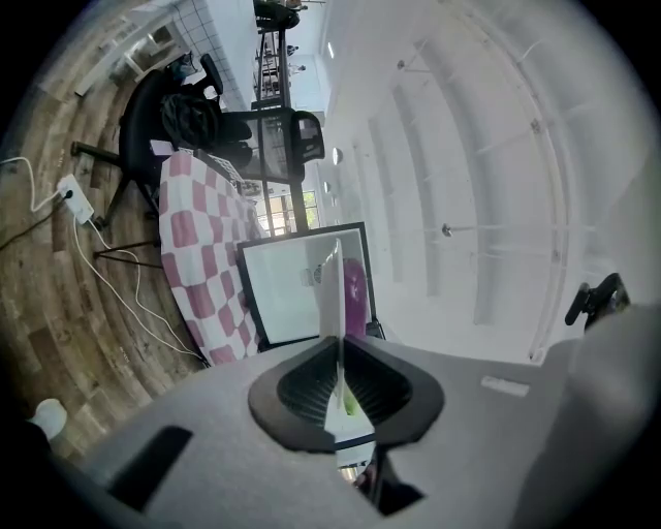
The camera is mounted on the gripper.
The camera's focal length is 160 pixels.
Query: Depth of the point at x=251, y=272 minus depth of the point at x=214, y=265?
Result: ~0.158 m.
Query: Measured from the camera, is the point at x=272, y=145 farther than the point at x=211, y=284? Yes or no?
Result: Yes.
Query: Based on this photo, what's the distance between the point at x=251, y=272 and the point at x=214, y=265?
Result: ~0.166 m.
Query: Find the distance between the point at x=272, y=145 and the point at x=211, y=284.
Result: ~0.825 m.
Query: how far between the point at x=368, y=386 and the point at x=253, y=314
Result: ~0.612 m.
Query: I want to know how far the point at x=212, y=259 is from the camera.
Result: ~0.390 m.
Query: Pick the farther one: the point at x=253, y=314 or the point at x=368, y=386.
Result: The point at x=253, y=314.
